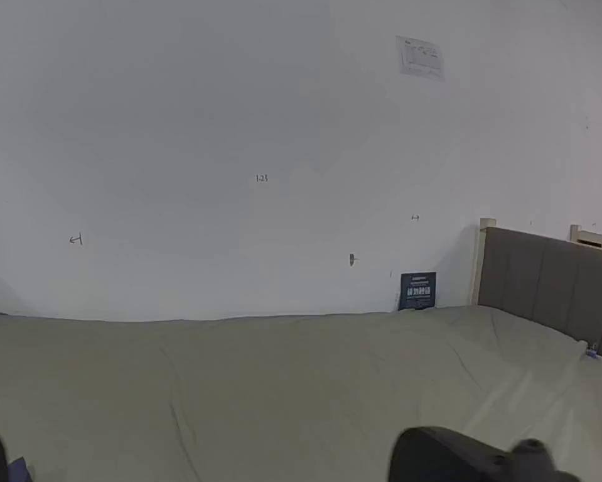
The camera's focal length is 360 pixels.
Does the camera see the spot at pixel (462, 221) from a shorter distance than the spot at pixel (340, 27)? Reply YES or NO. NO.
What is the distance between the camera and the spot at pixel (25, 95)? [metres] 0.92m.
Calculate the distance from the spot at pixel (340, 27) to the spot at pixel (442, 479). [metres] 1.44m.
